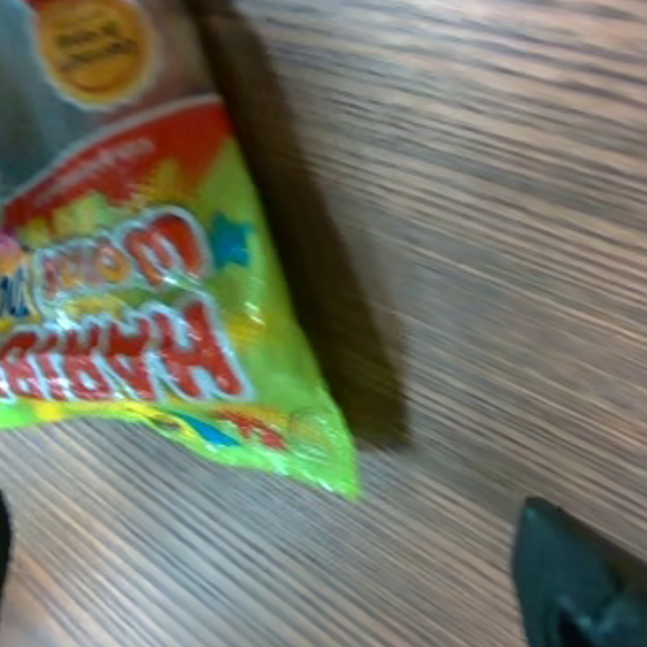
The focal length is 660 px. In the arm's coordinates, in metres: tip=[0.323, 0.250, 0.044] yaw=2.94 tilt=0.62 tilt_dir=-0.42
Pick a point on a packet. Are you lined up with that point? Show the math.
Packet: pixel (17, 39)
Where the gripper would land if lowered straight down: (412, 388)
Gap right in the picture ~ -0.089 m
Gap up in the picture ~ 0.071 m
Picture right, in the arm's axes = (cos(yaw), sin(yaw)) = (cos(2.94), sin(2.94)) = (-0.980, 0.200)
Picture up, in the arm's axes = (-sin(yaw), cos(yaw)) = (-0.200, -0.980)
Move = gap right * picture right + gap up * picture up = -0.089 * (-0.980, 0.200) + 0.071 * (-0.200, -0.980) = (0.073, -0.087) m
Goal = tip + move = (0.323, 0.250) + (0.073, -0.087) = (0.396, 0.163) m
Distance to move = sqrt(0.073**2 + (-0.087)**2) = 0.114 m
Lined up (within 0.02 m)? 0.114 >= 0.02, so no
